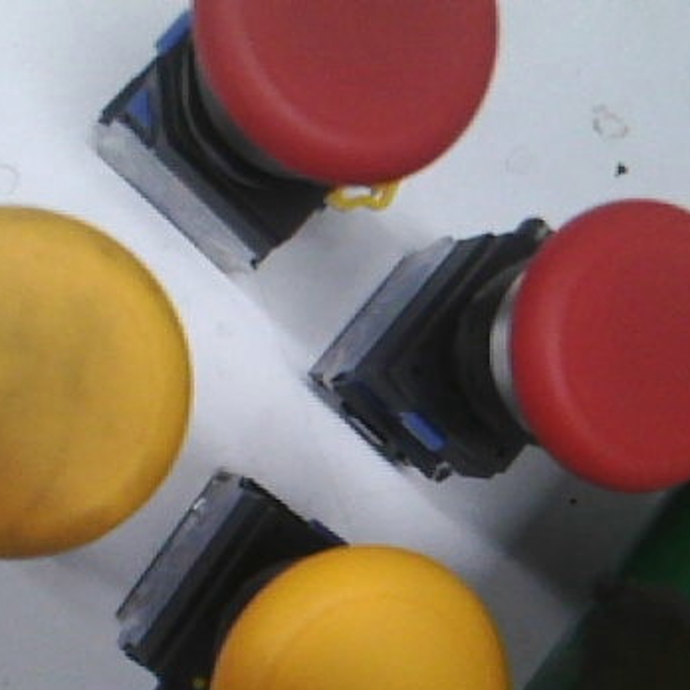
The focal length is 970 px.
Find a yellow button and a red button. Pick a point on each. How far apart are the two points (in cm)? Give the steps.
Yellow button: pixel (12, 371), depth ≈ 10.3 cm
Red button: pixel (351, 90), depth ≈ 11.4 cm
Gap across the image ≈ 5.0 cm
Depth gap = 11.4 - 10.3 = 1.1 cm
Distance = √(gap across the image² + depth gap²) = √(5.0² + 1.1²) = 5.1 cm
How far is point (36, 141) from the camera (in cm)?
17.6
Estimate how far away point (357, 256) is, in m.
0.195
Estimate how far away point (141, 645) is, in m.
0.157
